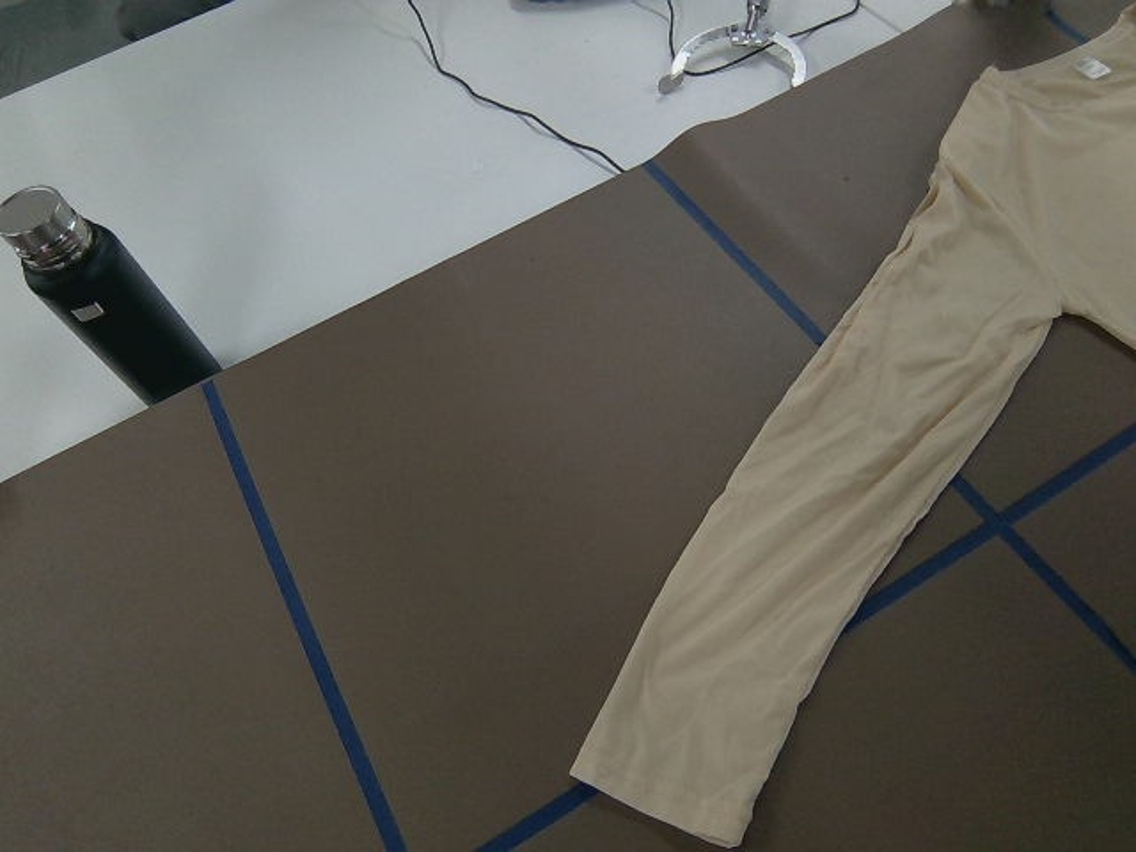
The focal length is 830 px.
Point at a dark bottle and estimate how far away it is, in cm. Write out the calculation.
Location: (80, 270)
Edges: (70, 327), (136, 260)
Apparent size = √((136 − 70)² + (327 − 260)²) = 94 px
Actual size ≈ 7.0 cm
Depth = focal length × actual size ÷ apparent size = 830 × 7.0 ÷ 94 = 61.8 cm
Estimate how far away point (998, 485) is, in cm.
52.3
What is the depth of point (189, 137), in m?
0.960
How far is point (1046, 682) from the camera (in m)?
0.459
